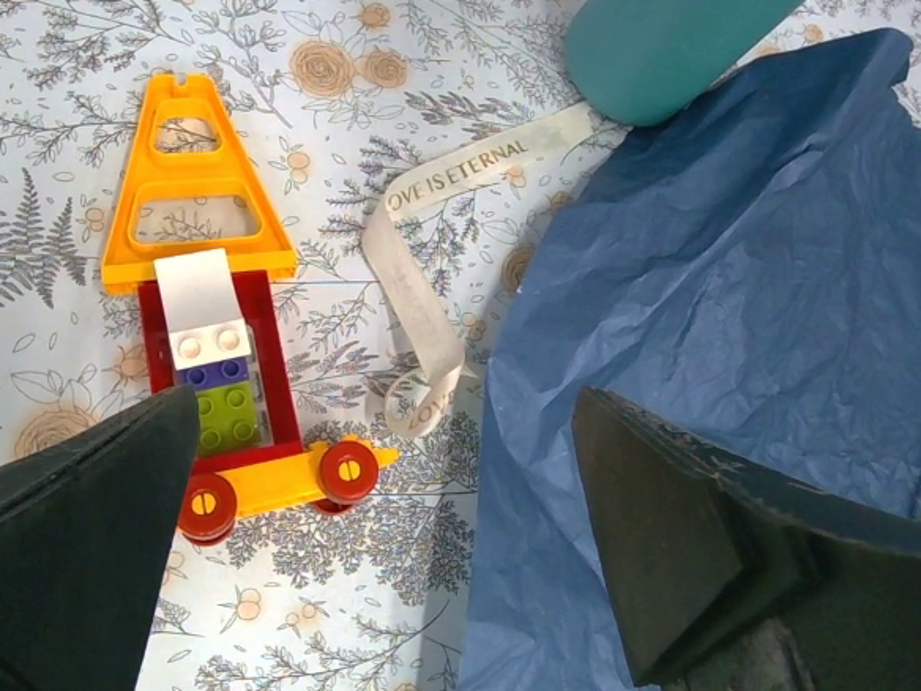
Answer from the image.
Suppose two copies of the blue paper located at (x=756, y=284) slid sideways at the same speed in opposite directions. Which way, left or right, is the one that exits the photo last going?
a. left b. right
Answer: a
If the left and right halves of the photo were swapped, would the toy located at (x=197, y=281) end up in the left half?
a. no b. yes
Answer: a
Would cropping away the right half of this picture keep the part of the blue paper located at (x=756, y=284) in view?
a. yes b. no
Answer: b
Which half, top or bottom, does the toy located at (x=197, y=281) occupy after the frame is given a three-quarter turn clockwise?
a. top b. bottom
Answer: b
